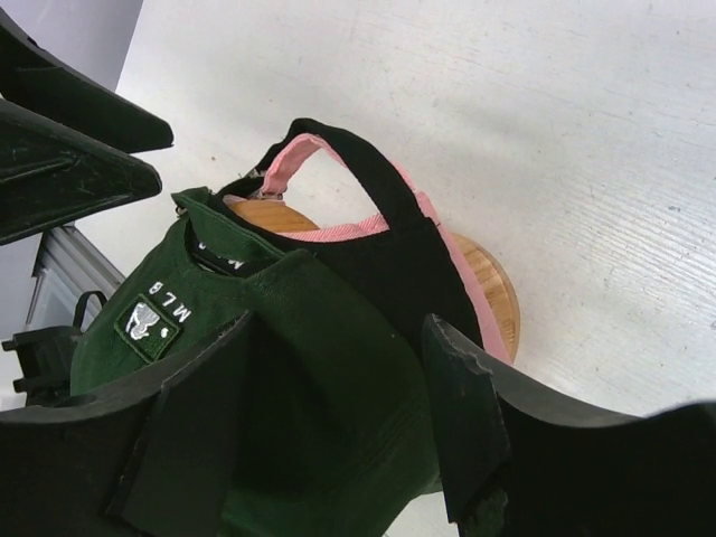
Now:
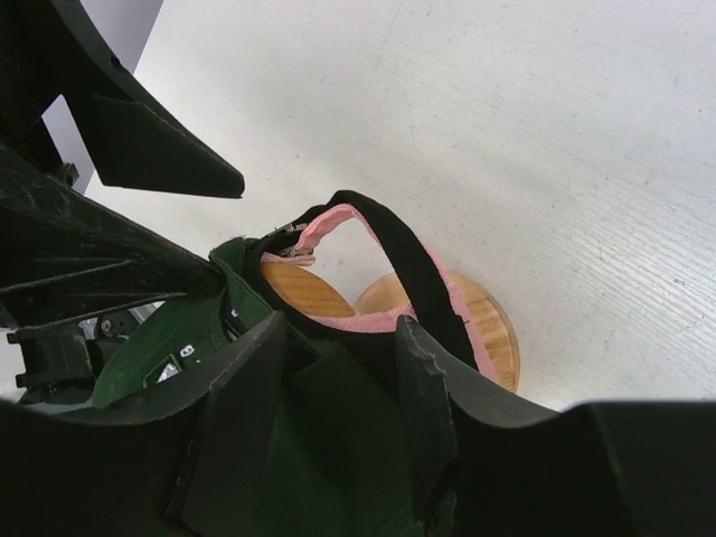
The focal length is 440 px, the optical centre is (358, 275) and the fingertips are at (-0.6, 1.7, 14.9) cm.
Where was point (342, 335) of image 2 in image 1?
[312, 246]
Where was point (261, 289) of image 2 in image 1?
[222, 211]
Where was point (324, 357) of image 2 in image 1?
[290, 257]
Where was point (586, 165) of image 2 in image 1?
[568, 104]
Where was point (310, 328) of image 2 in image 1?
[277, 241]
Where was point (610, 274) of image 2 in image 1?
[603, 211]
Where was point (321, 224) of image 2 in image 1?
[284, 161]
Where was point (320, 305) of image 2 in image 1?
[288, 228]
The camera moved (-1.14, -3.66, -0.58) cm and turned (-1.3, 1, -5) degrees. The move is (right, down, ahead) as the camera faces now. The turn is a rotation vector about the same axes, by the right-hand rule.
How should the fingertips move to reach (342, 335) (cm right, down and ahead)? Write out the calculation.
Same point in image 1: (312, 246)
Lens distortion: small
With the camera's turn undone = (312, 246) rotated by (1.3, -1, 5) degrees = (307, 232)
Disparity in y = 232 − 335 = -103 px
Pixels from centre = 232 − 275 = -43 px
Depth = (focal length × move down − pixels from centre × move ahead) ÷ disparity = (440 × (-3.66) − (-43) × (-0.58)) ÷ (-103) = (-1610.4 − 24.94) ÷ (-103) = -1635.34 ÷ (-103) = 15.9 cm
Right of the camera = (x − centre x) × depth ÷ focal length = (342 − 358) × 15.9 ÷ 440 = -0.6 cm
Down from the camera = (y − centre y) × depth ÷ focal length = (335 − 275) × 15.9 ÷ 440 = 2.2 cm
From the fingertips = (right, down, depth) − fingertips = (-0.6, 2.2, 15.9) − (-0.6, 1.7, 14.9) = (0.0, 0.5, 1.0) cm
Is that point where the fingertips would close? yes
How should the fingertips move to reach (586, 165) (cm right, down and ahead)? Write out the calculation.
Same point in image 1: (568, 104)
Lens distortion: small
With the camera's turn undone = (568, 104) rotated by (1.3, -1, 5) degrees = (575, 113)
Disparity in y = 113 − 165 = -52 px
Pixels from centre = 113 − 275 = -162 px
Depth = (focal length × move down − pixels from centre × move ahead) ÷ disparity = (440 × (-3.66) − (-162) × (-0.58)) ÷ (-52) = (-1610.4 − 93.96) ÷ (-52) = -1704.36 ÷ (-52) = 32.8 cm
Right of the camera ≈ 17.3 cm
Down from the camera ≈ -8.3 cm
From the fingertips = (right, down, depth) − fingertips = (17.3, -8.3, 32.8) − (-0.6, 1.7, 14.9) = (17.9, -10.0, 17.9) cm
Is that point where the fingertips would close? no
